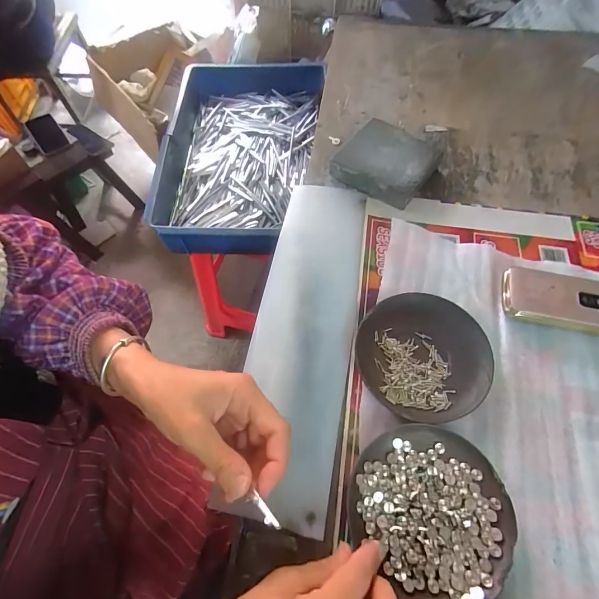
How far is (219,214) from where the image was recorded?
57.0cm

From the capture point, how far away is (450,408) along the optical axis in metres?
0.29

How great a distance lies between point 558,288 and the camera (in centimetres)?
33.3

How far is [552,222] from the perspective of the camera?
400mm

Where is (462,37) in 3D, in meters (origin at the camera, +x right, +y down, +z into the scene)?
(0.276, -0.443, 0.585)

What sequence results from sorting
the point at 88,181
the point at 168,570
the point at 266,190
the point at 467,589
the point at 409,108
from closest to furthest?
the point at 467,589, the point at 168,570, the point at 409,108, the point at 266,190, the point at 88,181

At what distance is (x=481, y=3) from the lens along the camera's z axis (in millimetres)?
893

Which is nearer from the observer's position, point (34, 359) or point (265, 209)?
point (34, 359)

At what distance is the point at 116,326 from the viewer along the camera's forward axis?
0.971 feet

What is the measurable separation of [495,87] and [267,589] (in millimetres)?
669

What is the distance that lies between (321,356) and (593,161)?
447 millimetres

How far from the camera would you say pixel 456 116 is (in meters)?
0.48

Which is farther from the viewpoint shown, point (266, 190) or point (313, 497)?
point (266, 190)

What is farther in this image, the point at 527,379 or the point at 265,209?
the point at 265,209

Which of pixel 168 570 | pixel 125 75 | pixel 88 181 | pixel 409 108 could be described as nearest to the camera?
pixel 168 570

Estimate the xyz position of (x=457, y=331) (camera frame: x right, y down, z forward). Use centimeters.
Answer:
(14.6, 3.0, 32.0)

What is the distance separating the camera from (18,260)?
288mm

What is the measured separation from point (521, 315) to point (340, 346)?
0.18m

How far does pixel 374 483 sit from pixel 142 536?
0.20m

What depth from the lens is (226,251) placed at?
0.55 metres

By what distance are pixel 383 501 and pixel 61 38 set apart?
1693 millimetres

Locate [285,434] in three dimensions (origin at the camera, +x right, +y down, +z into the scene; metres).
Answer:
(-0.009, 0.094, 0.240)

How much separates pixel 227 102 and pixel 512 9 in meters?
0.69
